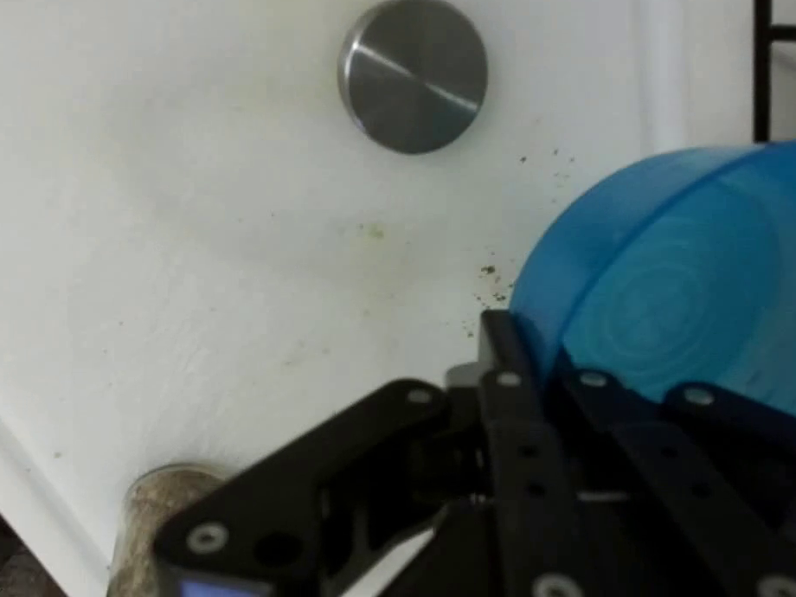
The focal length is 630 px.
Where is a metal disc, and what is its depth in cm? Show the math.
Pixel: (412, 70)
Edge pixels: (338, 75), (486, 75)
Apparent size = 486 − 338 = 148 px
Real size ≈ 4.4 cm
Depth = focal length × real size ÷ apparent size = 630 × 4.4 ÷ 148 = 18.7 cm
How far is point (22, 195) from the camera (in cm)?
18.5
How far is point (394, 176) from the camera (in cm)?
21.2
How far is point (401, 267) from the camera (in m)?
0.227
